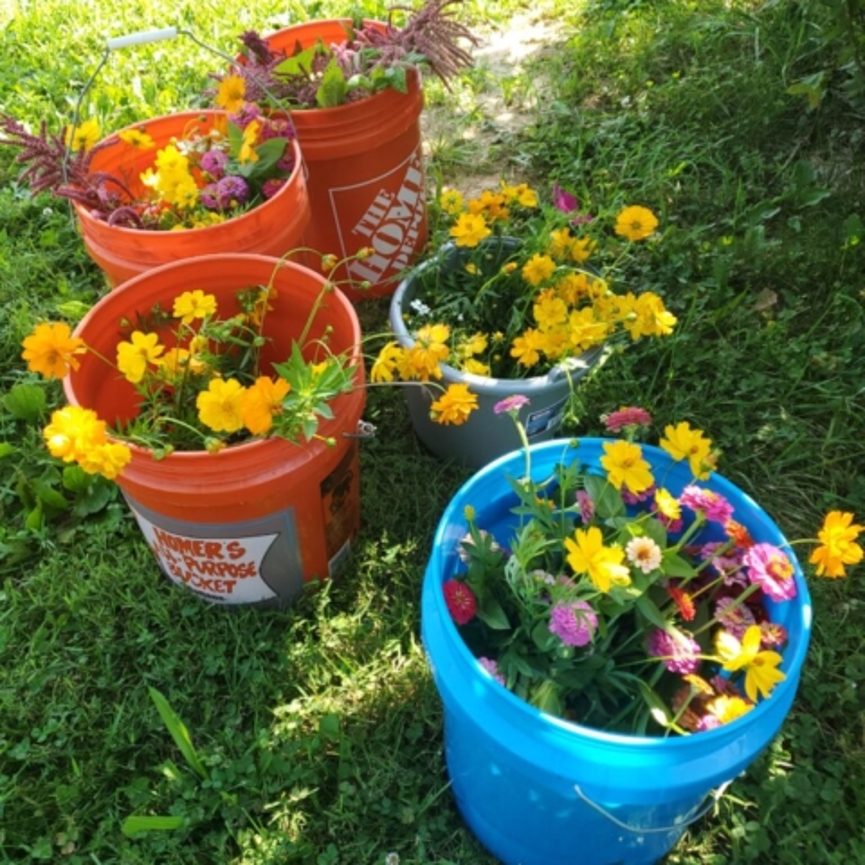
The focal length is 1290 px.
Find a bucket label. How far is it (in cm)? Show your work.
Position in the image: (227, 555)
Edge pixels: (145, 537), (301, 570)
Size in pixels = √((301 - 145)² + (570 - 537)²) = 159 px
True size ≈ 16.4 cm
Depth = focal length × true size / size in pixels = 1290 × 16.4 / 159 = 133.1 cm
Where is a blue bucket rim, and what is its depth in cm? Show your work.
Position in the image: (573, 727)
Edge pixels: (433, 539), (793, 687)
Size in pixels = √((793 - 433)² + (687 - 539)²) = 389 px
True size ≈ 32.4 cm
Depth = focal length × true size / size in pixels = 1290 × 32.4 / 389 = 107.4 cm
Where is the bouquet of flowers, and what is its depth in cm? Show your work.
Position in the image: (525, 283)
Edge pixels: (402, 309), (655, 294)
Size in pixels = √((655 - 402)² + (309 - 294)²) = 253 px
True size ≈ 28.8 cm
Depth = focal length × true size / size in pixels = 1290 × 28.8 / 253 = 146.8 cm
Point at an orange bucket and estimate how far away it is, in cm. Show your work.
Position in the image: (251, 482)
Edge pixels: (193, 258), (273, 604)
Size in pixels = √((273 - 193)² + (604 - 258)²) = 355 px
True size ≈ 35.7 cm
Depth = focal length × true size / size in pixels = 1290 × 35.7 / 355 = 129.7 cm
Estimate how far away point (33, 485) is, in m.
1.486
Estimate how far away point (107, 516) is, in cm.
148.1
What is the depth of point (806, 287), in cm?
167.5
